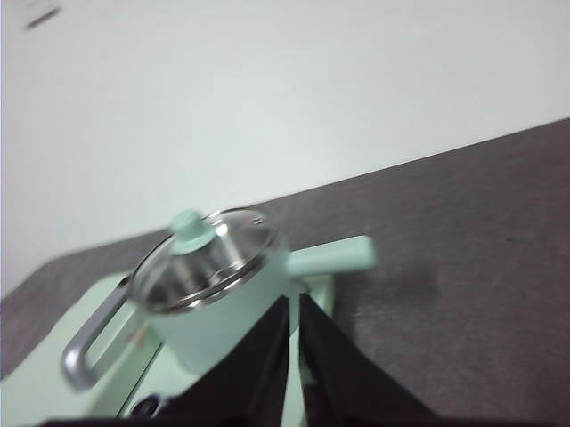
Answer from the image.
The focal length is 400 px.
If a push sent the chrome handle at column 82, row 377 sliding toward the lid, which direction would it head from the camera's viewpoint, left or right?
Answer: right
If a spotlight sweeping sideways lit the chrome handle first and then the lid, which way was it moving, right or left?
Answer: right
